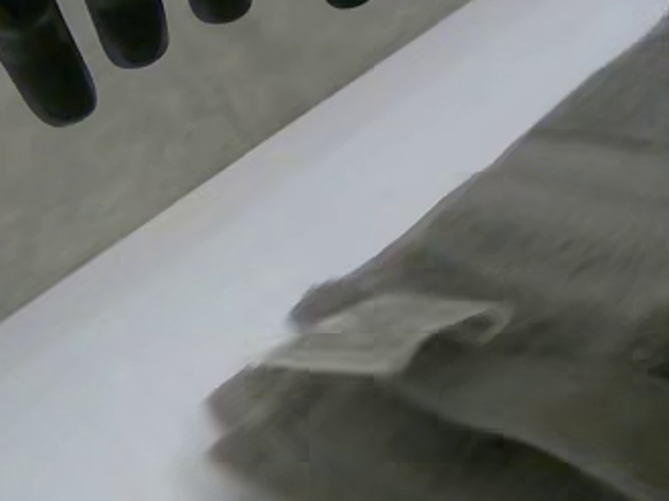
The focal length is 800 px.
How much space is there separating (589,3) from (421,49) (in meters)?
0.147

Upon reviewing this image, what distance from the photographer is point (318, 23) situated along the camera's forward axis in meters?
0.678

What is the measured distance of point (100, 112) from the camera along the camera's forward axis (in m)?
0.623

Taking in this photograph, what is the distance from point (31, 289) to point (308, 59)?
291 mm

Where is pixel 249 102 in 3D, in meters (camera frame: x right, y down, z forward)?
(-0.069, -0.121, 0.666)

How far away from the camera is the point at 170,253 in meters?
0.553

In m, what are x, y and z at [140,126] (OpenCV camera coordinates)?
(-0.151, -0.096, 0.638)

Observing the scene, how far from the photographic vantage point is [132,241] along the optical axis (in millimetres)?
622

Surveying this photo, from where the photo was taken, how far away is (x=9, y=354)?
535mm

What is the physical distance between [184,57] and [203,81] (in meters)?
0.023

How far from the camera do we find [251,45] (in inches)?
25.98

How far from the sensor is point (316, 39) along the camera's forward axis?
2.230 feet

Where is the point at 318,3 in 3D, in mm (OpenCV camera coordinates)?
(-13, -204, 674)

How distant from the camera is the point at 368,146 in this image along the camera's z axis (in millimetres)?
538

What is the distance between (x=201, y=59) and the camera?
64.7 centimetres
